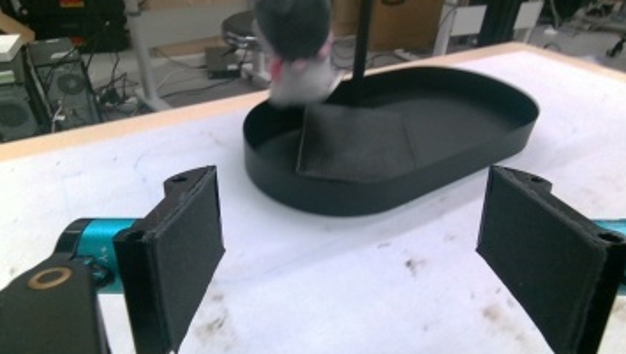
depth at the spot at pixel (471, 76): 43.0 centimeters.
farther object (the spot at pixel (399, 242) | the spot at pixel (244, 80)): The spot at pixel (244, 80).
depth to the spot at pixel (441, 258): 23.9 centimeters.
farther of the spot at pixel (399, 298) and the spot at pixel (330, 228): The spot at pixel (330, 228).
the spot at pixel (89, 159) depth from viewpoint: 31.4 centimeters.
